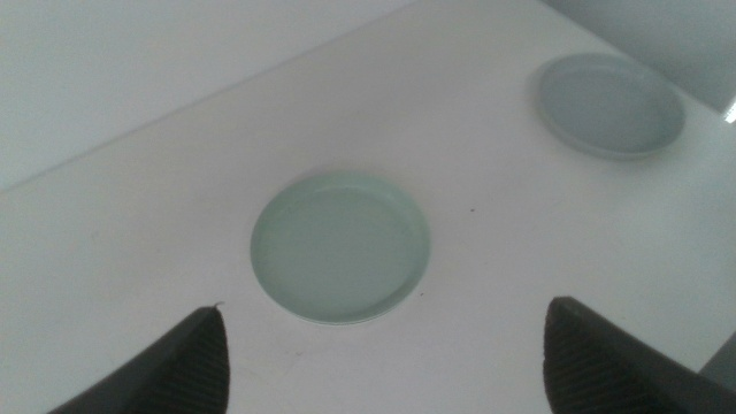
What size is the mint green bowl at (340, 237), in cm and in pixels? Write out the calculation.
Real span ≈ 18.5 cm
Opposite edges: (251, 247), (429, 247)
Apparent span = 429 − 251 = 178 px
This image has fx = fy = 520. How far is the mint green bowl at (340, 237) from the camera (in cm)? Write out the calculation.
Distance = focal length × real span / apparent span = 520 × 18.5 / 178 = 54.0 cm
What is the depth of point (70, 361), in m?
0.481
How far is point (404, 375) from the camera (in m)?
0.476
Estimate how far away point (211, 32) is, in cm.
61.9
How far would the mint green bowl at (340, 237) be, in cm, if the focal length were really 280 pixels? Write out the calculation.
Distance = focal length × real span / apparent span = 280 × 18.5 / 178 = 29.1 cm
